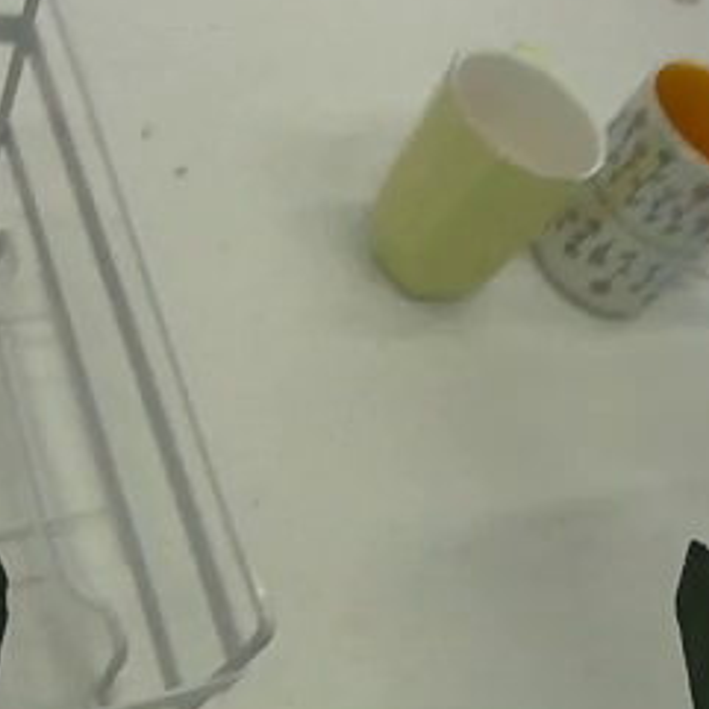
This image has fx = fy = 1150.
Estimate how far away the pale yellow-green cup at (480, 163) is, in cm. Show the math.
Physical span ~ 12.2 cm
Edge pixels: (384, 266), (557, 82)
Apparent span = sqrt((557 - 384)**2 + (266 - 82)**2) = 253 px
Depth = focal length * physical span / apparent span = 1150 * 12.2 / 253 = 55.5 cm
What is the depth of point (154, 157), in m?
0.564
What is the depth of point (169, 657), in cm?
43.3
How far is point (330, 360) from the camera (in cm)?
54.7
